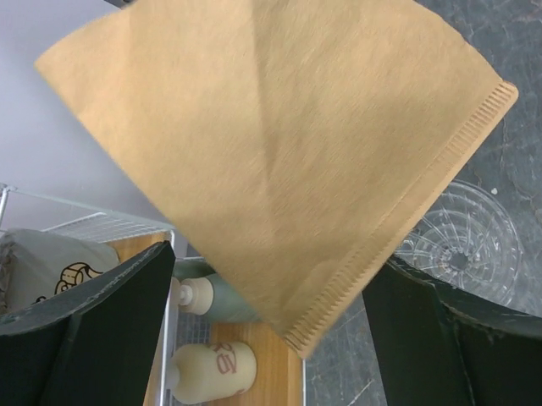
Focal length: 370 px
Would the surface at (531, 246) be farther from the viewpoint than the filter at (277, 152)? Yes
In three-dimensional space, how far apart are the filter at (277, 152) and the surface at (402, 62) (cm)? 4.9 cm
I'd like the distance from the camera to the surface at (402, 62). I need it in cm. 11.5 cm
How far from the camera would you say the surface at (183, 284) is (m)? 0.448 m
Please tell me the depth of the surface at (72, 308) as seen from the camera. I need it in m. 0.080 m
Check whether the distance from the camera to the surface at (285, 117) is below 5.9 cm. No
